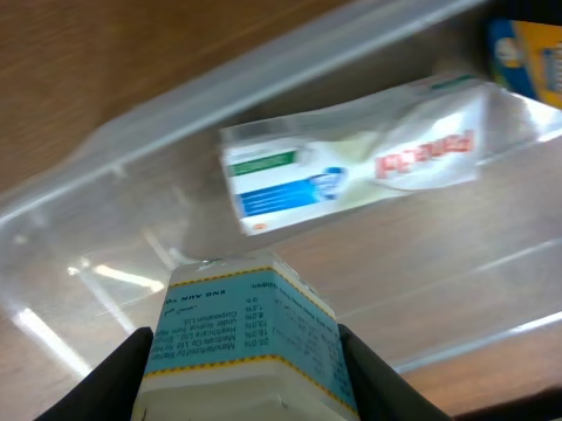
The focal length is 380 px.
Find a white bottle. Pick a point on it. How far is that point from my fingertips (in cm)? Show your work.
Where the fingertips would meet: at (242, 345), depth ≈ 9.5 cm
White bottle: at (246, 363), depth ≈ 6.5 cm
Forward = object depth - fingertip depth = 6.5 - 9.5 = -3.0 cm
Right of the fingertips ≈ 0.1 cm
Down from the fingertips ≈ -0.8 cm
Distance = √(forward² + right² + down²) = √((-3.0)² + 0.1² + (-0.8)²) = 3.1 cm
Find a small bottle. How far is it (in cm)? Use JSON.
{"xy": [553, 36], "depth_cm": 13.6}
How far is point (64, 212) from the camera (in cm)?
22.0
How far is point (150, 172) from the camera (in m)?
0.21
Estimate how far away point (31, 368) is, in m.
0.28
